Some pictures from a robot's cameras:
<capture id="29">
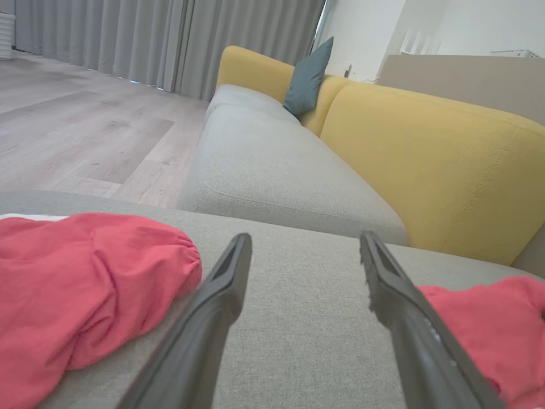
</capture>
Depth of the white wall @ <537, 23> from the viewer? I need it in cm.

About 103.5 centimetres.

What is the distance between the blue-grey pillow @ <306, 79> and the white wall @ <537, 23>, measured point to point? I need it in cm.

About 117.9 centimetres.

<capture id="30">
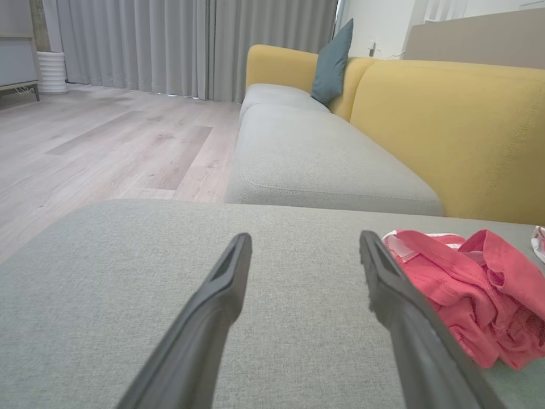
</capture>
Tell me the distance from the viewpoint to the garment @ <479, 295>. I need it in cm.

About 20.4 centimetres.

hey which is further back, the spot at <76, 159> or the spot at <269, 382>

The spot at <76, 159>.

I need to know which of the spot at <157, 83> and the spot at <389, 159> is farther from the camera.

The spot at <157, 83>.

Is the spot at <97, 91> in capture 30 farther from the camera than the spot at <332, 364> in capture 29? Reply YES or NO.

YES.

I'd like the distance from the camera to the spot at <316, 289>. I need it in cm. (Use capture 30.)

About 29.0 centimetres.

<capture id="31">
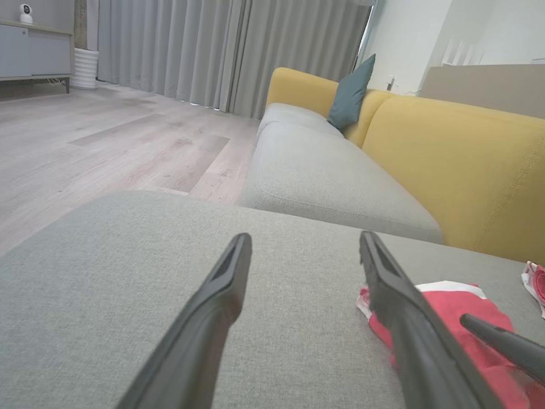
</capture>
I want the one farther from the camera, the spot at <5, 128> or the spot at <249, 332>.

The spot at <5, 128>.

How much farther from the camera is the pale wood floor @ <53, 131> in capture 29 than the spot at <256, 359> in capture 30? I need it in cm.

123.7 centimetres.

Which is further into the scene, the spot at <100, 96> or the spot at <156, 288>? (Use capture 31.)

The spot at <100, 96>.

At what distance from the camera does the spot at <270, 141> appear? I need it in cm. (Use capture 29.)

About 91.8 centimetres.

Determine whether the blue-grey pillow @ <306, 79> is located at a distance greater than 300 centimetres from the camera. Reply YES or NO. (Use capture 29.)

NO.

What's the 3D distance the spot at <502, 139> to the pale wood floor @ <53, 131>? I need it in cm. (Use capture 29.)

About 182.9 centimetres.

